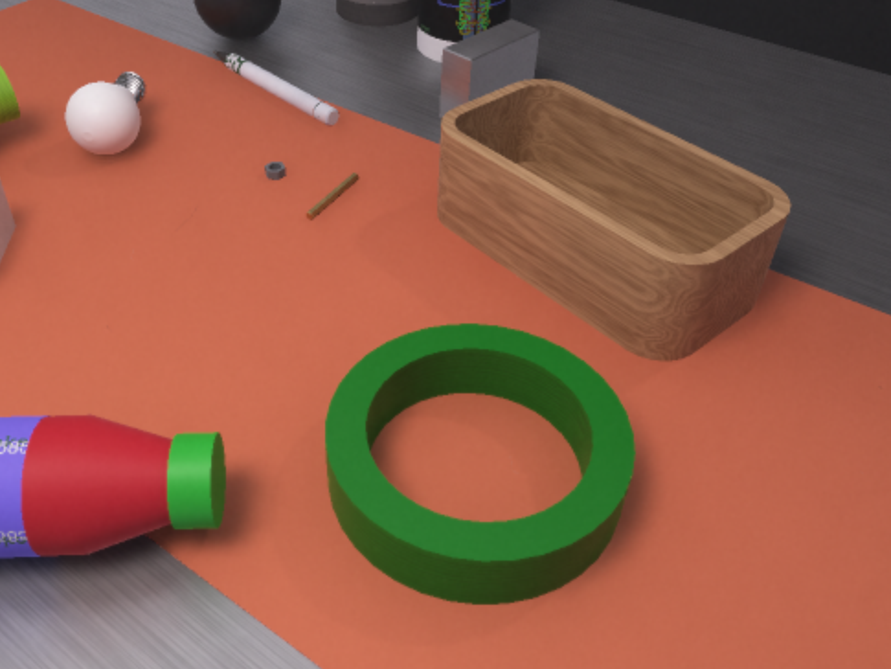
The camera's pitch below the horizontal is 43°.
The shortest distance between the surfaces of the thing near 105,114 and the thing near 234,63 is 65 mm.
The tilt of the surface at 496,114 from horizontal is 90°.
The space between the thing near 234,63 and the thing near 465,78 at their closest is 57 mm.
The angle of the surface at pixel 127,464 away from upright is 64°.
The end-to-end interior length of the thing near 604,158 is 134 mm.
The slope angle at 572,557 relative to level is 90°.
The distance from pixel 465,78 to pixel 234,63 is 151 mm.
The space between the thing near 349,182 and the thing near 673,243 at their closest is 45 mm.
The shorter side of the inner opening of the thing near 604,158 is 66 mm.
